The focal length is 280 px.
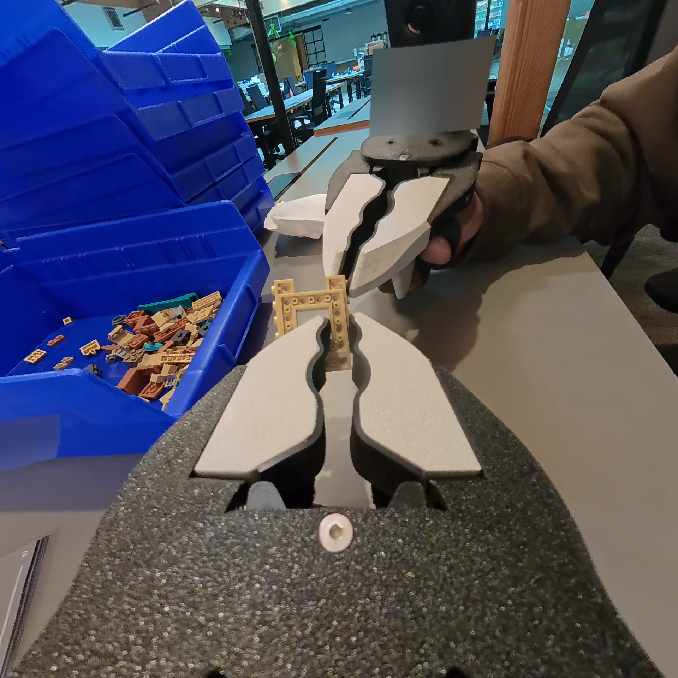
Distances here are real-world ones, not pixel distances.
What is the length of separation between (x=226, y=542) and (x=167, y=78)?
382 millimetres

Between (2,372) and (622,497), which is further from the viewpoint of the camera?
(2,372)

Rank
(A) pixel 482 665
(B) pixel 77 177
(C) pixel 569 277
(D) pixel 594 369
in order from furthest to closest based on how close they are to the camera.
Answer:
(B) pixel 77 177
(C) pixel 569 277
(D) pixel 594 369
(A) pixel 482 665

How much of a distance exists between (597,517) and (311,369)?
15.9 cm

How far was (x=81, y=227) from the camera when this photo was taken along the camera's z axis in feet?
0.96

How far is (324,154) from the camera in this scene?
1123 mm

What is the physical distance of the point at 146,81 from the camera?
250 millimetres

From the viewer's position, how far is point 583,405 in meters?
0.17

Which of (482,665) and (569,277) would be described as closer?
(482,665)

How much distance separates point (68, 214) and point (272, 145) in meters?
4.37

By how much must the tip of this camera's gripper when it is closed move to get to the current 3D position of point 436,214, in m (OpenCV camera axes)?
(0.053, -0.057, 0.008)

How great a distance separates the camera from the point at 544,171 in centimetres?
26.7

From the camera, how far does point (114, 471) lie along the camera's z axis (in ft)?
0.66

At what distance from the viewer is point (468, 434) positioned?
0.234 ft

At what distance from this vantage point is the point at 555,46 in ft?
3.52

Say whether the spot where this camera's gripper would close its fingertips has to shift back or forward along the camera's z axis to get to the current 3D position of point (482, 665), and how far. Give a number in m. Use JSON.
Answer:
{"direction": "back", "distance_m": 0.107}

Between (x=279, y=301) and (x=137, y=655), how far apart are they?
11.9 cm

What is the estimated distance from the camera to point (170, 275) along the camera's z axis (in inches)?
12.58

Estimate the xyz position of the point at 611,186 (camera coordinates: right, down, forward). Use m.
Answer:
(0.263, -0.147, 0.275)

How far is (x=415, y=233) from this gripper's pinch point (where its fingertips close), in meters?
0.06

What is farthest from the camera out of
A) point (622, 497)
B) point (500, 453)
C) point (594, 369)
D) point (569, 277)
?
point (569, 277)

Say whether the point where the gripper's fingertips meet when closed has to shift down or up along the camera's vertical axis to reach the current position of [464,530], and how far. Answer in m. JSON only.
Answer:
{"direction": "down", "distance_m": 0.043}

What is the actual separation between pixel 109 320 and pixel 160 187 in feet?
0.58

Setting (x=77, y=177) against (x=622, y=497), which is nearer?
(x=622, y=497)

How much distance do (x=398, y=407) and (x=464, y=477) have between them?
2.3cm

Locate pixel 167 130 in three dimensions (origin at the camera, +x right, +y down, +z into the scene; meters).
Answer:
(-0.159, -0.194, 0.265)

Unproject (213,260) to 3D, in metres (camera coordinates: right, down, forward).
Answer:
(-0.135, -0.084, 0.305)
